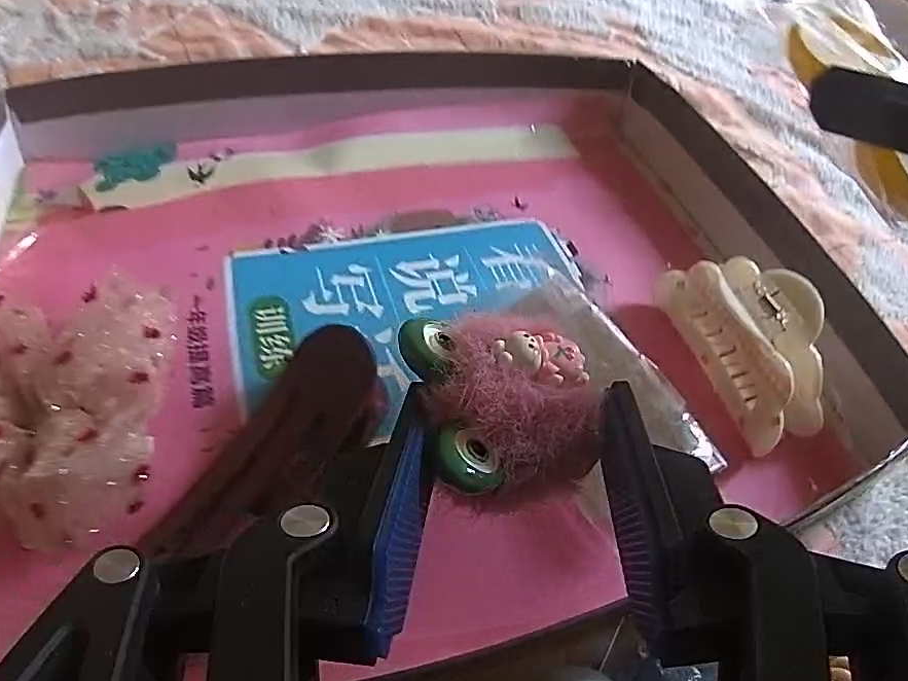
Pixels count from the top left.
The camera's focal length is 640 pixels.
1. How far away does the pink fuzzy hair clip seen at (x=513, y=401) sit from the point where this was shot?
Close to 103 millimeters.
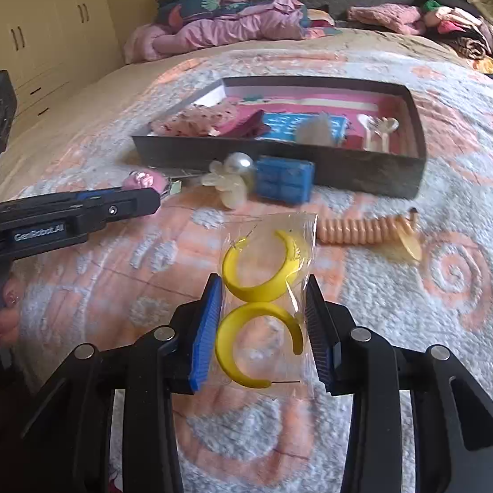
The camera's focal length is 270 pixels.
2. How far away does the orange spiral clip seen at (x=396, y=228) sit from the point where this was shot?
Close to 166 millimeters.
